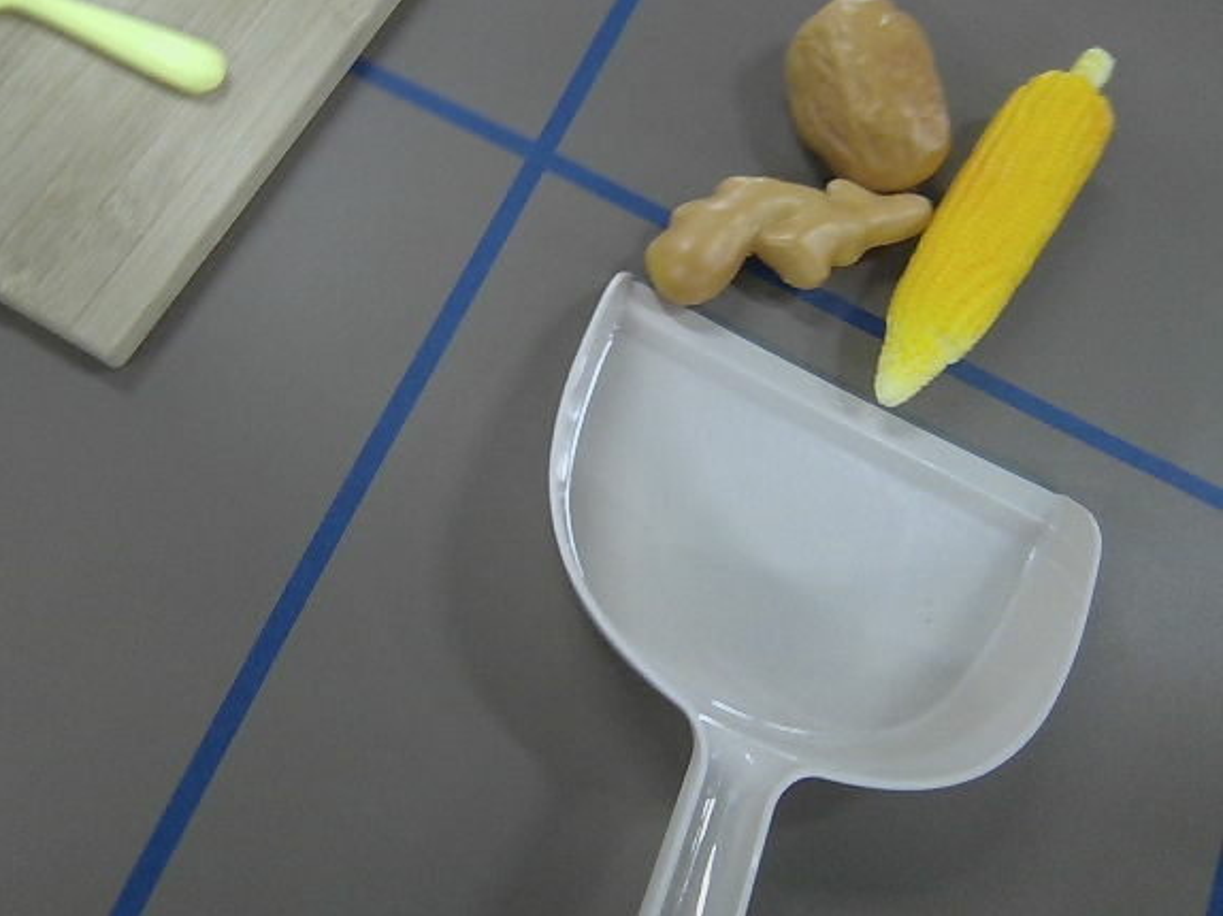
Which way would a fan aimed from the ginger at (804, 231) at the corn push the air, right or left as seen by the camera?
=> right
Which way should I slide the crop box to centre the corn, left or right?
=> right
If the arm reached for the image centre instead of the ginger, which way would it need to shift to reach the ginger, left or right?
=> right
